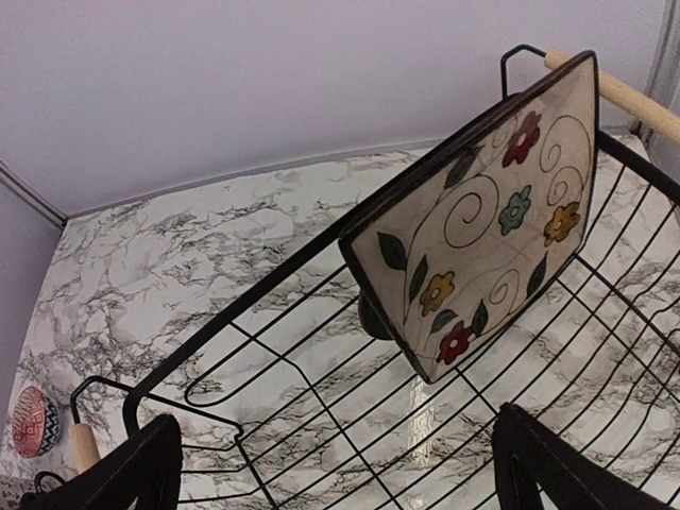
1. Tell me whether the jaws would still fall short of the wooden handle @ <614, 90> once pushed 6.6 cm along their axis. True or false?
true
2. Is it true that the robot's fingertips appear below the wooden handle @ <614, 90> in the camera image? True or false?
true
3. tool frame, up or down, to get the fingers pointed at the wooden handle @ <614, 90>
up
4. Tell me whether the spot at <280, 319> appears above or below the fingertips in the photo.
above
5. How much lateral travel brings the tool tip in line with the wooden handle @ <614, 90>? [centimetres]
19.9 to the right
